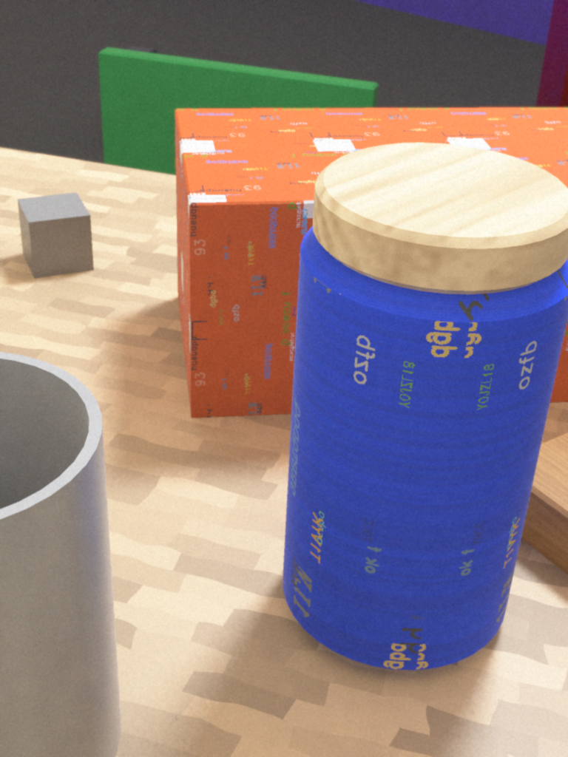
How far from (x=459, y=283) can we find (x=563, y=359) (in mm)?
208

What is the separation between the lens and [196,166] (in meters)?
0.412

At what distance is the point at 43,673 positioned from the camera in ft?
0.802

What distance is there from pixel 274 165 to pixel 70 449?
0.185 meters

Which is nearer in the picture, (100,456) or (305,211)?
(100,456)

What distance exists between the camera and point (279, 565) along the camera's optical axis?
0.360m

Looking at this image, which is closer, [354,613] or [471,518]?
[471,518]

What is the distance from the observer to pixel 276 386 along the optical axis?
16.91 inches

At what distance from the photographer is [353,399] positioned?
0.272 metres

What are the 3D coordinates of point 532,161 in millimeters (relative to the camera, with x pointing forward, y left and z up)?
(433, -103, 89)

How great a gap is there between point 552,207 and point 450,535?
3.63 inches

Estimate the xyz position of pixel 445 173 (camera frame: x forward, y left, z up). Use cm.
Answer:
(27.9, -4.3, 5.5)

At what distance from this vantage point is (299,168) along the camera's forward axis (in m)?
0.416

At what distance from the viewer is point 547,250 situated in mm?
253

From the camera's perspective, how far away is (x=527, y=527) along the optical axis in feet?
1.217

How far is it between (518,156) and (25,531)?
29.2 cm

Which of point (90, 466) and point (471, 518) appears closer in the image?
point (90, 466)
